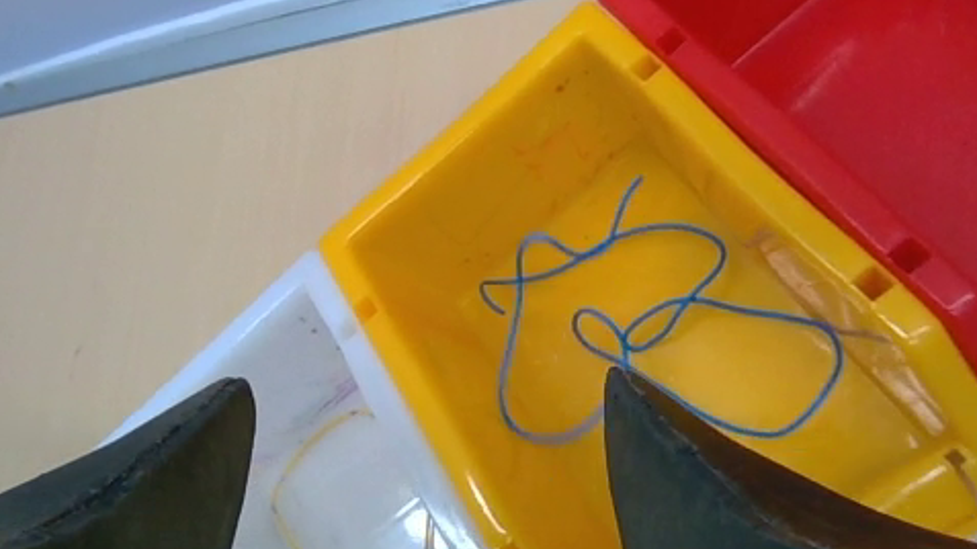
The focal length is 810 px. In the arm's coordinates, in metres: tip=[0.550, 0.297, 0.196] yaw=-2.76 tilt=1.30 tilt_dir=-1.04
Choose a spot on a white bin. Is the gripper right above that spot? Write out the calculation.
White bin: at (255, 359)
Where the gripper would land: (650, 498)
Gap right in the image ≈ -0.120 m
Gap up in the image ≈ 0.049 m
Image right, in the arm's axes = (cos(yaw), sin(yaw)) = (cos(-2.76), sin(-2.76)) = (-0.928, -0.372)
Image up, in the arm's axes = (-sin(yaw), cos(yaw)) = (0.372, -0.928)
Move = gap right × image right + gap up × image up = -0.120 × (-0.928, -0.372) + 0.049 × (0.372, -0.928) = (0.130, -0.001) m
Goal = tip + move = (0.550, 0.297) + (0.130, -0.001) = (0.680, 0.296) m
Distance to move = √(0.130² + (-0.001)²) = 0.130 m
Lined up (within 0.02 m)? 0.130 ≥ 0.02, so no
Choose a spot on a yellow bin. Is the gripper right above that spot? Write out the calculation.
Yellow bin: at (463, 244)
Where the gripper would land: (650, 498)
Gap right in the image ≈ -0.050 m
Gap up in the image ≈ 0.090 m
Image right, in the arm's axes = (cos(yaw), sin(yaw)) = (cos(-2.76), sin(-2.76)) = (-0.928, -0.372)
Image up, in the arm's axes = (-sin(yaw), cos(yaw)) = (0.372, -0.928)
Move = gap right × image right + gap up × image up = -0.050 × (-0.928, -0.372) + 0.090 × (0.372, -0.928) = (0.080, -0.065) m
Goal = tip + move = (0.550, 0.297) + (0.080, -0.065) = (0.630, 0.232) m
Distance to move = √(0.080² + (-0.065)²) = 0.103 m
Lined up (within 0.02 m)? 0.103 ≥ 0.02, so no
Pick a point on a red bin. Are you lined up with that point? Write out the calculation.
Red bin: at (904, 39)
Where the gripper would land: (650, 498)
Gap right in the image ≈ 0.105 m
Gap up in the image ≈ 0.143 m
Image right, in the arm's axes = (cos(yaw), sin(yaw)) = (cos(-2.76), sin(-2.76)) = (-0.928, -0.372)
Image up, in the arm's axes = (-sin(yaw), cos(yaw)) = (0.372, -0.928)
Move = gap right × image right + gap up × image up = 0.105 × (-0.928, -0.372) + 0.143 × (0.372, -0.928) = (-0.044, -0.172) m
Goal = tip + move = (0.550, 0.297) + (-0.044, -0.172) = (0.506, 0.125) m
Distance to move = √((-0.044)² + (-0.172)²) = 0.178 m
Lined up (within 0.02 m)? 0.178 ≥ 0.02, so no
